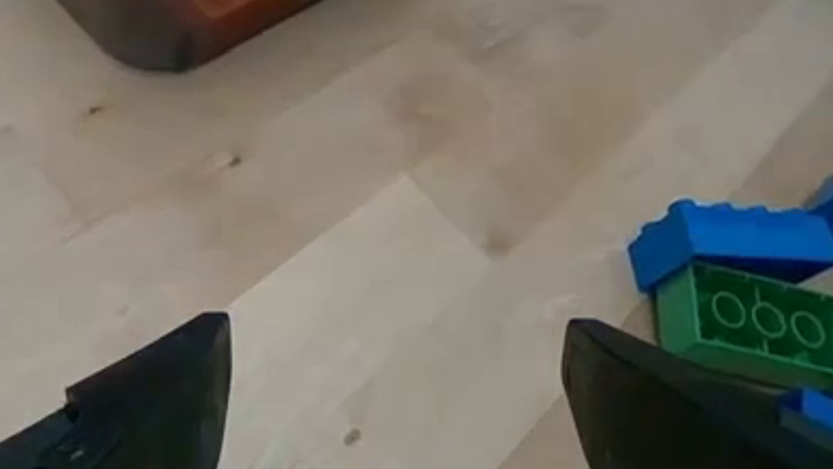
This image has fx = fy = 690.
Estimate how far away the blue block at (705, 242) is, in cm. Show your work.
Real size ≈ 7.2 cm
Endpoints: (629, 247), (831, 235)
Apparent size = √((831 − 629)² + (247 − 235)²) = 202 px
Depth = focal length × real size / apparent size = 690 × 7.2 / 202 = 24.6 cm
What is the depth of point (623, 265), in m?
0.268
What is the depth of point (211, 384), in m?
0.094
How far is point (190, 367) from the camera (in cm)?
8.6
